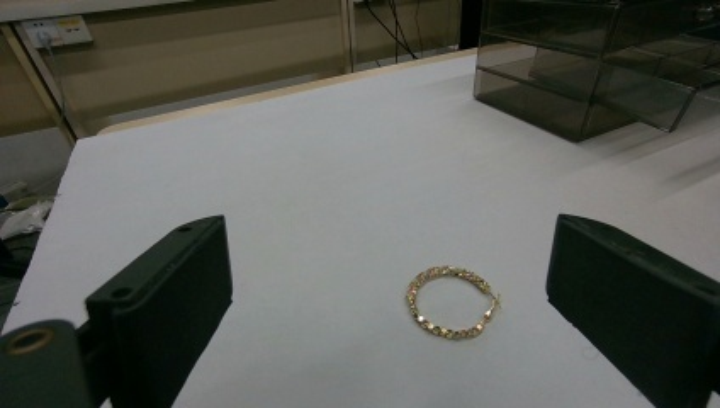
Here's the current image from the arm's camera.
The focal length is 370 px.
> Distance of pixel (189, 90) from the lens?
I'd say 161.5 cm.
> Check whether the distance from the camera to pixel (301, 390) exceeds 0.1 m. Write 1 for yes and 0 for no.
1
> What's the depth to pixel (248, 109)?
I'd say 44.1 cm.
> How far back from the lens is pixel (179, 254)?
Its depth is about 7.3 cm.
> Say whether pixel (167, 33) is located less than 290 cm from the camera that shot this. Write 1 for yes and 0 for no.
1
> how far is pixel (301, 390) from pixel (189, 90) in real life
Just about 173.0 cm.
